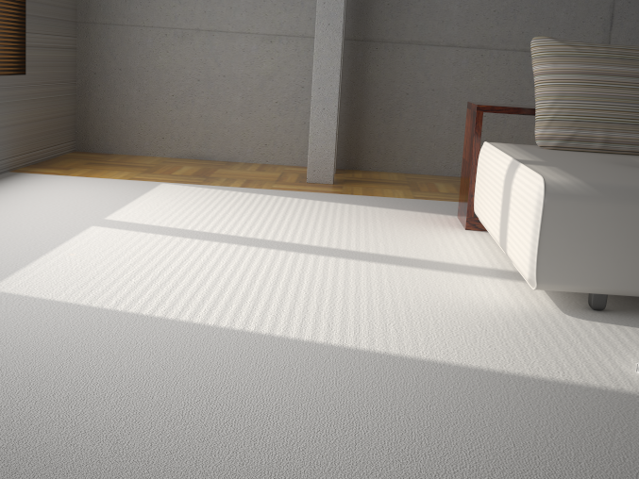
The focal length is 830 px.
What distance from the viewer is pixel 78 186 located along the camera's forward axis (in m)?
5.44

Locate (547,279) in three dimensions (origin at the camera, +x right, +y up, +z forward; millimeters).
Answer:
(871, -152, 3168)

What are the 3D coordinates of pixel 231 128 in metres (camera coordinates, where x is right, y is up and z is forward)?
(-0.75, 0.95, 7.10)

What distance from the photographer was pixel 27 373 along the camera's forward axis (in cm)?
234

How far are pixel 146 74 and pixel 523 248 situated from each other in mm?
4607

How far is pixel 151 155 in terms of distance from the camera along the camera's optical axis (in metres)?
7.18

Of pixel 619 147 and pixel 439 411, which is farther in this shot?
pixel 619 147

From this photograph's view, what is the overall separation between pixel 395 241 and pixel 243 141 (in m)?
3.10

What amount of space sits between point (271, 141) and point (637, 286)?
438 centimetres

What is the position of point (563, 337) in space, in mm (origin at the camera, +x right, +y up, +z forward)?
(856, -343, 2926)

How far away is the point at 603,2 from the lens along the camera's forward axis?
6.74 m

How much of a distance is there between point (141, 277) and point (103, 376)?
1.05m

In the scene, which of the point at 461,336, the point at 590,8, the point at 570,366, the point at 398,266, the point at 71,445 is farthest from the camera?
the point at 590,8

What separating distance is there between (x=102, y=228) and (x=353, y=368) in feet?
6.97

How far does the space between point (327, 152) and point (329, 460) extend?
437cm

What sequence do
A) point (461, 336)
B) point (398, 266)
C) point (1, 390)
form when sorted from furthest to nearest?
point (398, 266) → point (461, 336) → point (1, 390)

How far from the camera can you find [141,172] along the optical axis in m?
6.23

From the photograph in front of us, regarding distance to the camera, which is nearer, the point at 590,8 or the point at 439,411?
the point at 439,411

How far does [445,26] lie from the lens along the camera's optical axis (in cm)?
684

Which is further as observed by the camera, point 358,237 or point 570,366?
point 358,237

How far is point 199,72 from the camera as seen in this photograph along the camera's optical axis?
23.0ft

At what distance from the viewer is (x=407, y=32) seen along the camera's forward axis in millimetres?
6862

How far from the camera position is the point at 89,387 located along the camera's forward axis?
2272 mm
